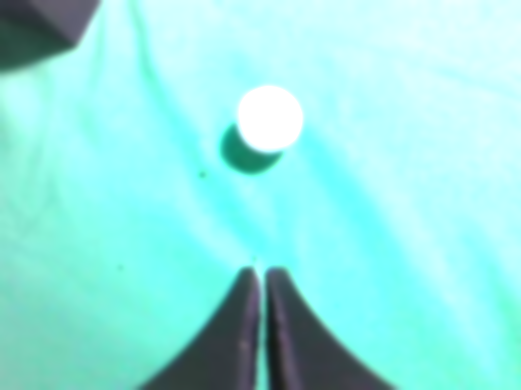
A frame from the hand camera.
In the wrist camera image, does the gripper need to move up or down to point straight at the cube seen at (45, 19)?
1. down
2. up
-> 2
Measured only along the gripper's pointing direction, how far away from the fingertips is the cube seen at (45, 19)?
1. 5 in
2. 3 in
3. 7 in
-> 3
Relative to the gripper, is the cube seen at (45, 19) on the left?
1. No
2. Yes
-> 2
